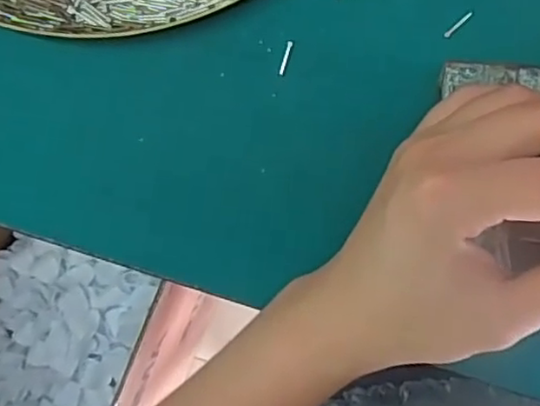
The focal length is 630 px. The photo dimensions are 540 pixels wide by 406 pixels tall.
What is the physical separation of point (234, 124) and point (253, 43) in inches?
1.52

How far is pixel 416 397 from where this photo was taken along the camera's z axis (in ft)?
1.29

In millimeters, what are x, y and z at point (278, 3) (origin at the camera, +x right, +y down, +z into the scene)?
(4, -91, 276)

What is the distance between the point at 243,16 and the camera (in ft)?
0.92

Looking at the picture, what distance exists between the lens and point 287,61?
0.28 meters

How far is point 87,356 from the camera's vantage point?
1.02 m

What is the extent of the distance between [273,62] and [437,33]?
0.243ft

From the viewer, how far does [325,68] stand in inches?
10.92

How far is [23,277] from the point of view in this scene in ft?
3.43

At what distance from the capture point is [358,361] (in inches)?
9.60

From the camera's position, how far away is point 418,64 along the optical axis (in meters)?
0.27

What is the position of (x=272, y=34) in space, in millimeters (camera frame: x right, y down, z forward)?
(1, -77, 278)

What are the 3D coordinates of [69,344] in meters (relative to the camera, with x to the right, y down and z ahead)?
(-0.290, 0.199, 1.004)

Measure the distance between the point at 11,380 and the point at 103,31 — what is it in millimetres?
920

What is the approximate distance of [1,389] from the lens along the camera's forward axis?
109.2cm
